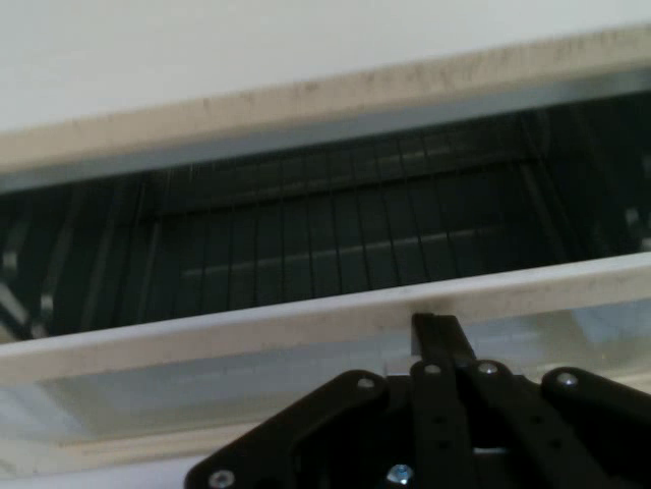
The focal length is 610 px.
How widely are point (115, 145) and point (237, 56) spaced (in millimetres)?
59

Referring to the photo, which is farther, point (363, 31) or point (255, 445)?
point (363, 31)

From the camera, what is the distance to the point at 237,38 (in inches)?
9.89

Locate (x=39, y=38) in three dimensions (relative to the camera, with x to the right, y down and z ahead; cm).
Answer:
(-12.8, -9.2, 27.8)

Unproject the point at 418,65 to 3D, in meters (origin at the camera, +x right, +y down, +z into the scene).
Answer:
(0.033, -0.065, 0.224)

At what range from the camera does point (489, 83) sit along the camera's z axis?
0.23 m

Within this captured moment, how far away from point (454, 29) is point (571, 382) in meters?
0.15

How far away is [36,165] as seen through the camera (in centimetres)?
24.7

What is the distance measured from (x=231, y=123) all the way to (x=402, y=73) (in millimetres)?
67

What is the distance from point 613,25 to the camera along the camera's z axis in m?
0.22

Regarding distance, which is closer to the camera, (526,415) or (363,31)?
(526,415)

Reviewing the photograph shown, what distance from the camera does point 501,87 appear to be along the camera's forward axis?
232mm

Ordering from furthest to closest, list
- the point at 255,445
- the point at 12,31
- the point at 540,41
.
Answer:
the point at 12,31 > the point at 540,41 > the point at 255,445

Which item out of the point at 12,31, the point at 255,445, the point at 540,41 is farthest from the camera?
the point at 12,31

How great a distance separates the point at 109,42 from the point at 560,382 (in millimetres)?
227

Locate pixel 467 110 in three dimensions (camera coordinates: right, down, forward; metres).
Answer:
(0.055, -0.052, 0.239)

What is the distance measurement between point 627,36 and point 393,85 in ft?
0.27

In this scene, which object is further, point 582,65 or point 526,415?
point 582,65

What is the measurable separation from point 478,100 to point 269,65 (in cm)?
8.1

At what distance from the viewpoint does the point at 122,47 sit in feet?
0.86

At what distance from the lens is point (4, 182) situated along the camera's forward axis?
25.3cm

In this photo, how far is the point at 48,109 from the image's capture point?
0.24 m

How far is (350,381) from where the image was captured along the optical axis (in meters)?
0.14
